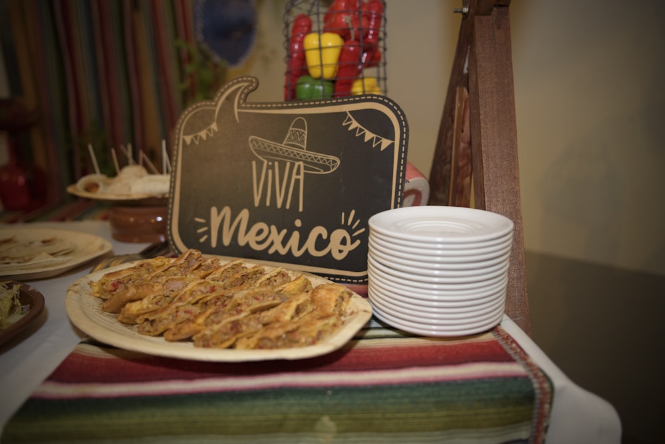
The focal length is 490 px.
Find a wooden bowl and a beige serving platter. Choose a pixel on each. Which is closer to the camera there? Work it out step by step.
Wooden bowl: at (138, 223), depth ≈ 92.8 cm
Beige serving platter: at (187, 349), depth ≈ 48.4 cm
Compare the depths: 48.4 < 92.8
Closer: beige serving platter
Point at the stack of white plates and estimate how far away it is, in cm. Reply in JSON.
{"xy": [439, 268], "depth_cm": 50.4}
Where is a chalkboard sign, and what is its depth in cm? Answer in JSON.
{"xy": [285, 178], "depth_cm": 74.7}
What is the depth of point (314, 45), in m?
0.813
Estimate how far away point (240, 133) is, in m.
0.786
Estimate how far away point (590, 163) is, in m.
1.047
